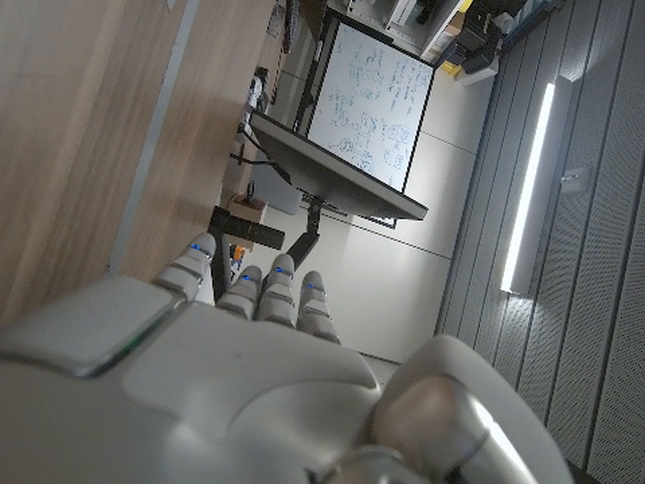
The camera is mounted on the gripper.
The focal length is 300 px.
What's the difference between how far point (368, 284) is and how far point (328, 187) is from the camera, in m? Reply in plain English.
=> 1.68 m.
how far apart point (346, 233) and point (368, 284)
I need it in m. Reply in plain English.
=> approx 0.41 m
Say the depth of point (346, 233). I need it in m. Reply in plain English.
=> About 2.29 m.
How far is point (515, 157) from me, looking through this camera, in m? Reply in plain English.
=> Estimated at 2.00 m.
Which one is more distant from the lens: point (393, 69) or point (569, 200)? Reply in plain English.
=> Point (393, 69), I'd say.
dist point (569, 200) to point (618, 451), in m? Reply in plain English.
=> The distance is about 1.06 m.
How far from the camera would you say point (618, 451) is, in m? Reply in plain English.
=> Looks like 1.05 m.
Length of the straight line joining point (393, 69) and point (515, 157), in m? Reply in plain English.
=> I get 1.03 m.
